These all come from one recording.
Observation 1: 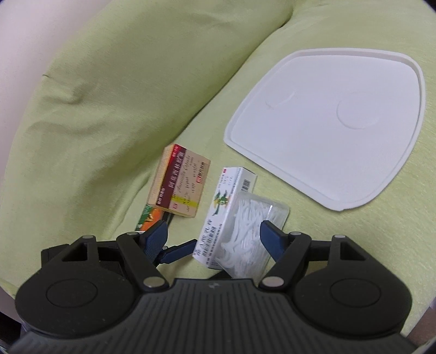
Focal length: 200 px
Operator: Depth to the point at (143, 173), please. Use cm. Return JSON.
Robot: {"result_cm": 53.6}
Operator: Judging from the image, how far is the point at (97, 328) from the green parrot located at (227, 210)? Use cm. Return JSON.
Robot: {"result_cm": 18.5}
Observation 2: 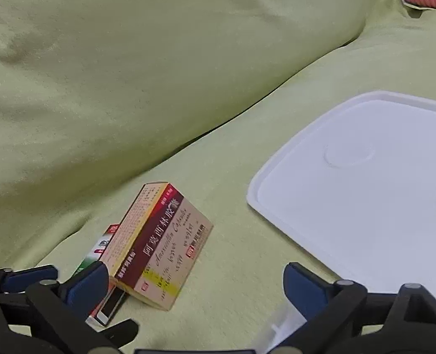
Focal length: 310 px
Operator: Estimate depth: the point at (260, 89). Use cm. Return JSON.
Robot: {"result_cm": 53.9}
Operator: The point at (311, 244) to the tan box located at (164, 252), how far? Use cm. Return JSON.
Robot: {"result_cm": 12.4}
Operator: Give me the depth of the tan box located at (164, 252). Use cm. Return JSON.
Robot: {"result_cm": 26.3}
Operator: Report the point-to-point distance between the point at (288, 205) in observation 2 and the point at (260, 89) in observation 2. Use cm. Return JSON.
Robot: {"result_cm": 32.1}
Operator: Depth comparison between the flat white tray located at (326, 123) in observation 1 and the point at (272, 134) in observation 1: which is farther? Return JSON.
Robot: {"result": "point at (272, 134) in observation 1"}
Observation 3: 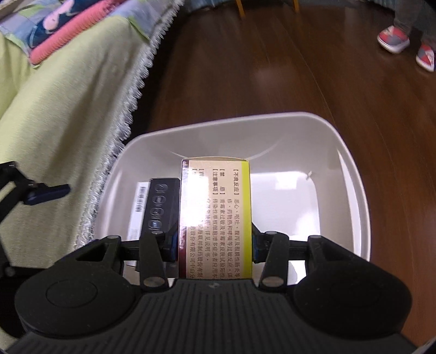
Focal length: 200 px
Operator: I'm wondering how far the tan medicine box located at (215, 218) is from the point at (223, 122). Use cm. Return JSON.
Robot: {"result_cm": 15.0}
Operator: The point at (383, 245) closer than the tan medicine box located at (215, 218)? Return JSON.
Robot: {"result": false}
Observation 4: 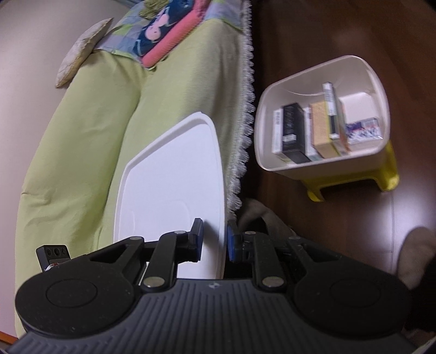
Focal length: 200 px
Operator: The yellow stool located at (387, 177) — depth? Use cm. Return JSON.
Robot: {"result_cm": 35.2}
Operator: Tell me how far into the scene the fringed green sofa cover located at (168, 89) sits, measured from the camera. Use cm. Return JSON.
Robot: {"result_cm": 62.2}
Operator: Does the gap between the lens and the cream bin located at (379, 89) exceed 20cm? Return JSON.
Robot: {"result": true}
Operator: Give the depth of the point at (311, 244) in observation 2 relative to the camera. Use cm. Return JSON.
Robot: {"result_cm": 22.6}
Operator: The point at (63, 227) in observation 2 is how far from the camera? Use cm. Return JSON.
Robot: {"result_cm": 46.6}
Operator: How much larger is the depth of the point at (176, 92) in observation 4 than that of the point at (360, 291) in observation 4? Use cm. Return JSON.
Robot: {"result_cm": 53.7}
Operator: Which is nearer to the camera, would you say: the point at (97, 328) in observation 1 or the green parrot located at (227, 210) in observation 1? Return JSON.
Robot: {"result": "point at (97, 328) in observation 1"}
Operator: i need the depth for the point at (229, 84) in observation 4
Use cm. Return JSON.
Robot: {"result_cm": 67.7}
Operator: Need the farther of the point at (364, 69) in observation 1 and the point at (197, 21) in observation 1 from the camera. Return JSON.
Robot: {"result": "point at (197, 21) in observation 1"}
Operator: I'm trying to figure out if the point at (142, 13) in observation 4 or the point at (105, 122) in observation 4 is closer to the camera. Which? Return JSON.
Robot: {"result": "point at (105, 122) in observation 4"}
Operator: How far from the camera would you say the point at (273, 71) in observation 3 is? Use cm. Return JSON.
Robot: {"result_cm": 63.5}
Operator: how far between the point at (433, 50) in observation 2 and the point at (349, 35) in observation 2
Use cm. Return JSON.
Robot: {"result_cm": 25.3}
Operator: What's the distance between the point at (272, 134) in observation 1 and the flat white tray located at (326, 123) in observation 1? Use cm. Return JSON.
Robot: {"result_cm": 7.1}
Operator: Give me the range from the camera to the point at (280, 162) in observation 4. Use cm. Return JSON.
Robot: {"result_cm": 43.7}
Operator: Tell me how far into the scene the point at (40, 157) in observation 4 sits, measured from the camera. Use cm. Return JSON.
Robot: {"result_cm": 68.2}
